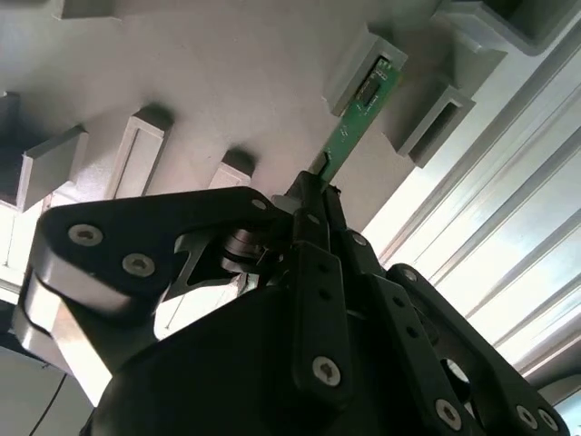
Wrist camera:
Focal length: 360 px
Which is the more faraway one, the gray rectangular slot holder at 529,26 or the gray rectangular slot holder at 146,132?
For the gray rectangular slot holder at 529,26 versus the gray rectangular slot holder at 146,132, the deeper object is the gray rectangular slot holder at 146,132.

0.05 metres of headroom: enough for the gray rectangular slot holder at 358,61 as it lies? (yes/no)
yes

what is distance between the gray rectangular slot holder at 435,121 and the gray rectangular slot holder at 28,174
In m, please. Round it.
A string stretched from the gray rectangular slot holder at 435,121 to the gray rectangular slot holder at 28,174 would measure 0.18 metres.

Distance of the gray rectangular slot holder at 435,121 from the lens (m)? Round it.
The camera's distance to the gray rectangular slot holder at 435,121 comes out to 0.16 metres.

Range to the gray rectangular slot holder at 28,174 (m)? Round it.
The camera sees the gray rectangular slot holder at 28,174 at a depth of 0.16 metres.

